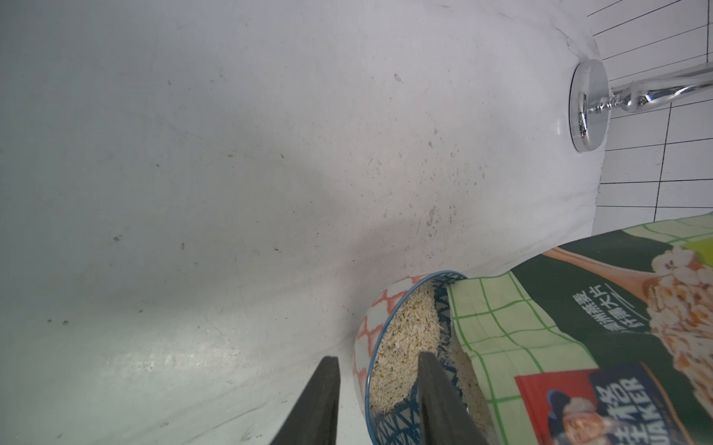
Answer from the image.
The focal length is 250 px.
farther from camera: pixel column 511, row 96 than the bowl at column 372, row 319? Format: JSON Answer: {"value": true}
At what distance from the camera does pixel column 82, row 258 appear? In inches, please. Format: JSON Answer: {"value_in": 4.2}
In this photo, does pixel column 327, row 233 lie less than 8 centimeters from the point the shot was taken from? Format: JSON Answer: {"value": false}
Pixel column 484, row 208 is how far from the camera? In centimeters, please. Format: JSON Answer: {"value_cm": 29.2}
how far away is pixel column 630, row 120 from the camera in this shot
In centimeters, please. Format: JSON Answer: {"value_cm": 57.2}
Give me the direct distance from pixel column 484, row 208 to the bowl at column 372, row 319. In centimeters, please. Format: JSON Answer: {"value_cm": 20.5}
